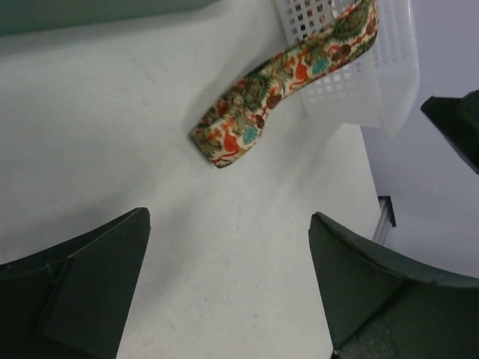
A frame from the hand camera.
Among the basket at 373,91 and the fabric at 230,129, the end effector's fingertips are closer to the fabric.
